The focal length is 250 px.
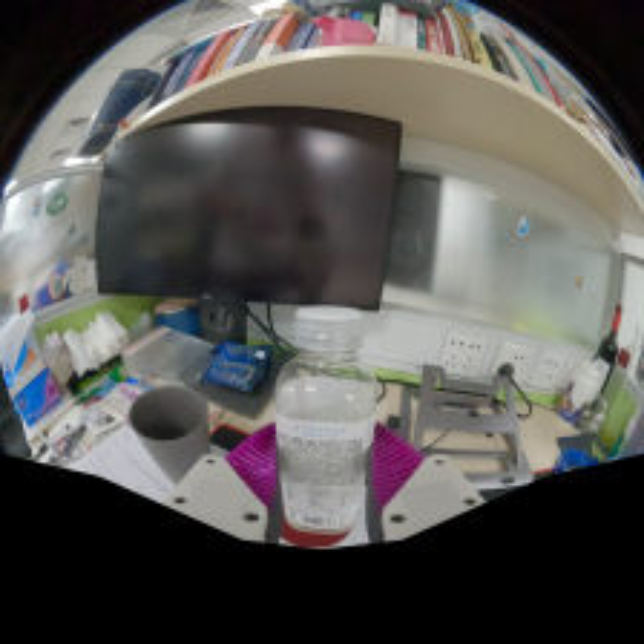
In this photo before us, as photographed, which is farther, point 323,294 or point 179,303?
point 179,303

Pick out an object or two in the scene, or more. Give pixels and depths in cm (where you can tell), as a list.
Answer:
- dark monitor (254, 208): 33.2 cm
- grey cup (168, 429): 23.0 cm
- laptop stand (461, 403): 37.7 cm
- clear plastic water bottle (323, 432)
- bookshelf (346, 35)

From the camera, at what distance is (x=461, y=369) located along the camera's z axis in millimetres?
413

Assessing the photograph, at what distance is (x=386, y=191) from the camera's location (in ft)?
1.07

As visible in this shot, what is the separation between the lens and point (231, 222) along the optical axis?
338 millimetres

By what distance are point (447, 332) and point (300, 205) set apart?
32.4 centimetres

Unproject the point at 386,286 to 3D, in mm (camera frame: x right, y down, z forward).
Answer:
(112, -62, 436)

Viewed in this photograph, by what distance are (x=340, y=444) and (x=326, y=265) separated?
11.78 inches

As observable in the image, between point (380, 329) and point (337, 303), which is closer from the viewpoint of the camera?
point (337, 303)

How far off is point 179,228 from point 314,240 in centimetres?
22.0

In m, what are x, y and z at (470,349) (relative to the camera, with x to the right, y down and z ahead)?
(0.266, 0.052, 0.399)

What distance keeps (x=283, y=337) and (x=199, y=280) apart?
0.684 feet

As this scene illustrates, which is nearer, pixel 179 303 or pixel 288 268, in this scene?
pixel 288 268

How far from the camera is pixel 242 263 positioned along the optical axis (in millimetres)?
362

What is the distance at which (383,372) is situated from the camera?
1.546 feet

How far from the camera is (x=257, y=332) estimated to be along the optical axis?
518 millimetres

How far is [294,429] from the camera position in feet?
0.34

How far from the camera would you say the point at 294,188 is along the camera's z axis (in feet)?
1.06
